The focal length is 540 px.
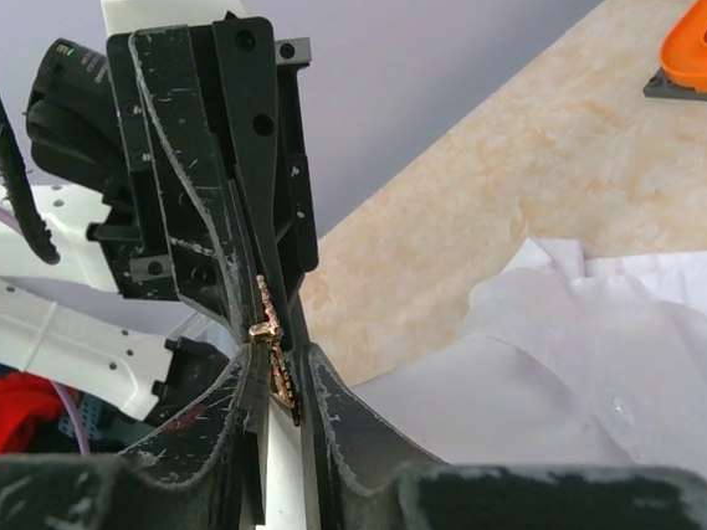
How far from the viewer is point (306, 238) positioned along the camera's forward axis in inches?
8.92

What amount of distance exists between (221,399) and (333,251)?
0.60 m

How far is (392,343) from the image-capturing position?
53.6cm

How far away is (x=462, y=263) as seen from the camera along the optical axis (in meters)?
0.54

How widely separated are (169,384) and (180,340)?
1.80 inches

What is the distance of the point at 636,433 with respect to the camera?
12.84 inches

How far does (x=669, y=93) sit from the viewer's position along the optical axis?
19.38 inches

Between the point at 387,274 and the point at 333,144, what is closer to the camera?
the point at 387,274

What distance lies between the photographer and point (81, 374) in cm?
43.2

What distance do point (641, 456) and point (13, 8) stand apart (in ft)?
2.27

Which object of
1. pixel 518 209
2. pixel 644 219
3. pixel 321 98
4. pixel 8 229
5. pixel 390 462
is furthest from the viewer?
pixel 321 98

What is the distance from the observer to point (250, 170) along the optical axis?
0.18 metres

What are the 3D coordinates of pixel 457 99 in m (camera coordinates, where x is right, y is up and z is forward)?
(0.136, 0.218, 0.731)

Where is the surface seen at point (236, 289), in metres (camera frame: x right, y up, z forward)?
(-0.033, -0.007, 0.151)

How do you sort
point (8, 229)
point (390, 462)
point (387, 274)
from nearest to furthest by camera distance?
point (390, 462) → point (8, 229) → point (387, 274)

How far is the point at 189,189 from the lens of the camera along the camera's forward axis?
0.17 metres

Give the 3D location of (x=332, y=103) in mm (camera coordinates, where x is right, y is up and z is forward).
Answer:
(-28, 206, 694)

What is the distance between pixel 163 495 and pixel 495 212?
0.54 m

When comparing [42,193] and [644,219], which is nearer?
[42,193]

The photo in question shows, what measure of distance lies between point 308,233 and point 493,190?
38.3cm

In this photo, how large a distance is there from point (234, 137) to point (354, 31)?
0.53 meters

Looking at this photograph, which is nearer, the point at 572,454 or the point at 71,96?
the point at 71,96

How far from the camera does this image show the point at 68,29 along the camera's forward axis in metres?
0.57
